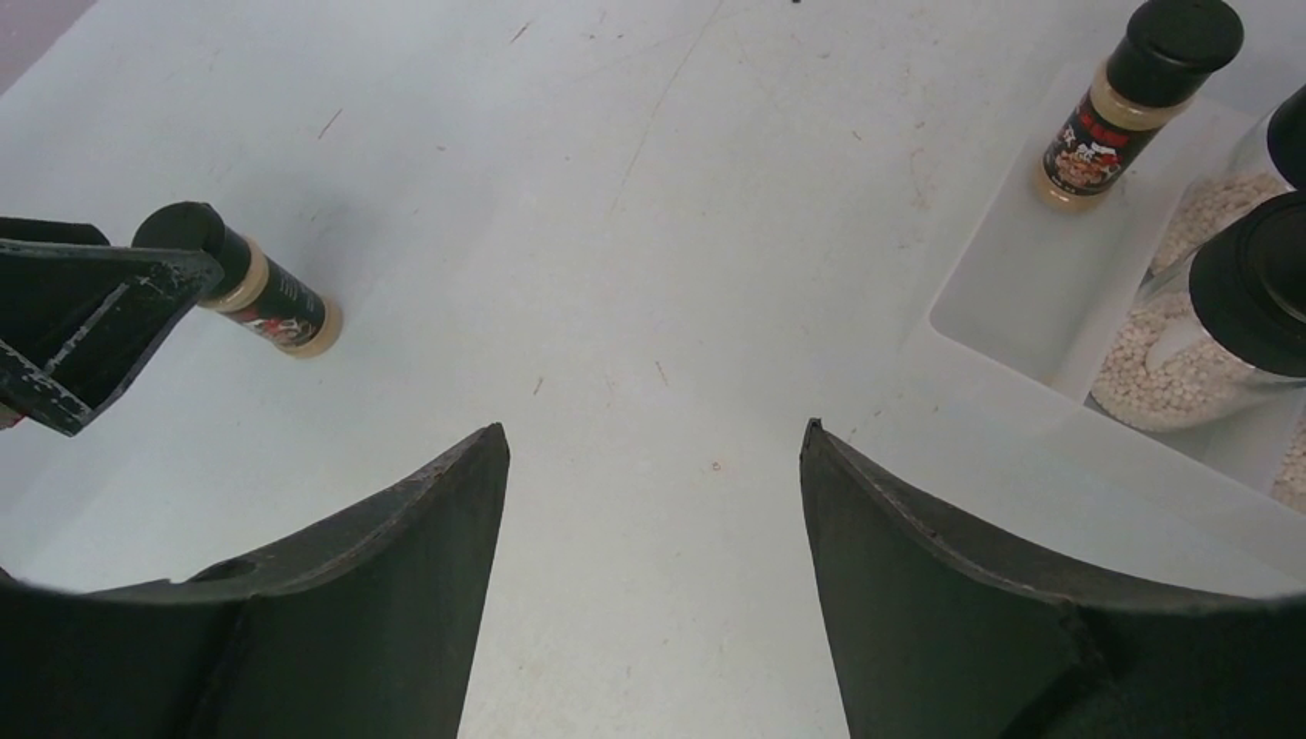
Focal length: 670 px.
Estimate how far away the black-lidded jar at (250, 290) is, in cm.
32.9
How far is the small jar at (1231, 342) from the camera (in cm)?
25.1
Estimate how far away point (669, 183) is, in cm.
39.3
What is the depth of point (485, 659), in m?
0.318
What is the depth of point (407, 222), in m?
0.404
